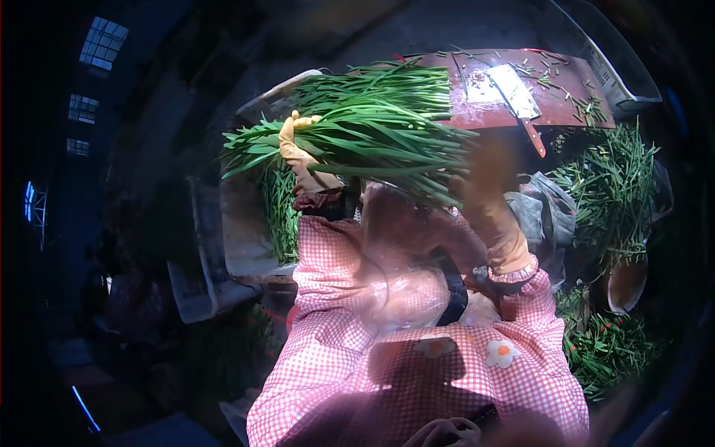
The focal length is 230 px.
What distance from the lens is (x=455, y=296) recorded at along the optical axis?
340 millimetres

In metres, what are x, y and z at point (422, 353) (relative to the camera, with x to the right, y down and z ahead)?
(0.057, 0.147, 0.225)

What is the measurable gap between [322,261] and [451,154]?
0.783 feet

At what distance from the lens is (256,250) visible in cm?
78.4

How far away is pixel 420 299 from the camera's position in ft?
1.21

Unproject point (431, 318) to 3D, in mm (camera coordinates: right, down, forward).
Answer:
(92, 148, 328)

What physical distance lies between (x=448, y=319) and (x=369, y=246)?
0.23 m

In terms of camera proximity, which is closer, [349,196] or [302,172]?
[302,172]

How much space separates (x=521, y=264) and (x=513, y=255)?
0.02 metres

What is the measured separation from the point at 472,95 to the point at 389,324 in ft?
1.86

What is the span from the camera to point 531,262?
277 millimetres

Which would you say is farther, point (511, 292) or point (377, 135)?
point (511, 292)

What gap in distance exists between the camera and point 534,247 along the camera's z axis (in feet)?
1.80

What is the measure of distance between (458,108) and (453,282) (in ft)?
1.38

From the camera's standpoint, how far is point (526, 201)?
50.1cm

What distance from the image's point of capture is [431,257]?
44.4 cm

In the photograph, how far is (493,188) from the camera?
0.25 m

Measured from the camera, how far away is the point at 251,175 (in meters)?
0.78

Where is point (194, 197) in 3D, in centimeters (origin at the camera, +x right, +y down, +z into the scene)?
(-78.1, -11.4, 78.0)

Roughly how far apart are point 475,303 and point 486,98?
493mm
